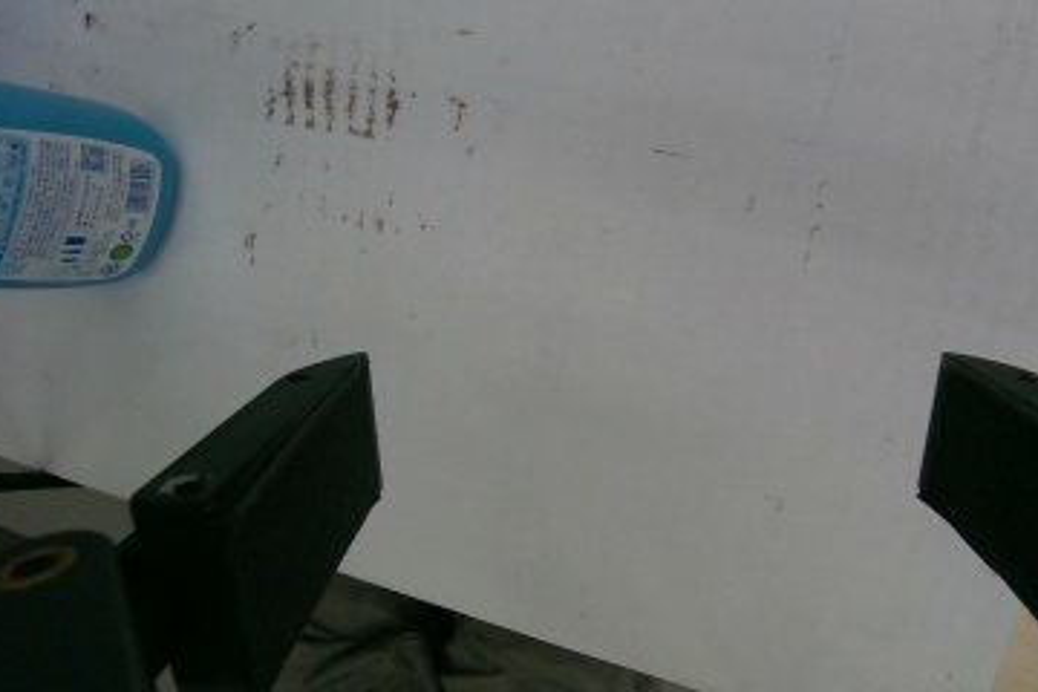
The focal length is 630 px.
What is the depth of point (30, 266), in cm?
26.7
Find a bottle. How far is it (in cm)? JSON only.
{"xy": [79, 168], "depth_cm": 26.8}
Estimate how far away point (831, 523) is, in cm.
26.6
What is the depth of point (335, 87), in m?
0.29
